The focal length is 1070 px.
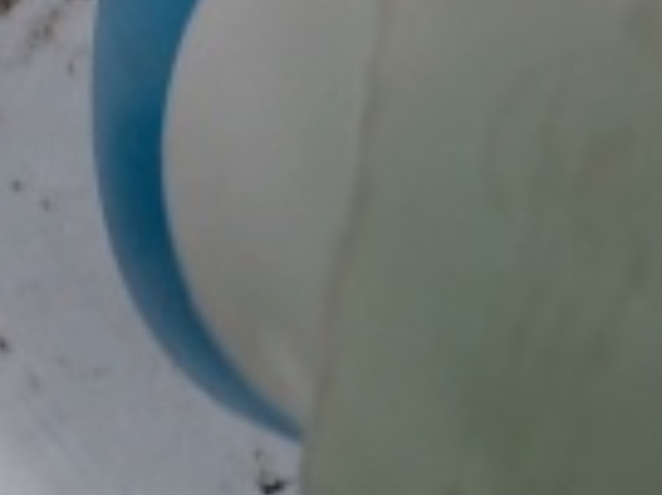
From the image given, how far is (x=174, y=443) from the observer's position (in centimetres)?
26.8

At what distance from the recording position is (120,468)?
27.1 cm

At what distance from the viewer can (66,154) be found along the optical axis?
0.800 ft

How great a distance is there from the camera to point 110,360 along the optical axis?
0.26m

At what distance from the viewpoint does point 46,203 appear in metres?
0.25

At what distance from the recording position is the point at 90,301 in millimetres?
256

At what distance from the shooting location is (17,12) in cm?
23.3

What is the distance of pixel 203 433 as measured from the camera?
0.876ft
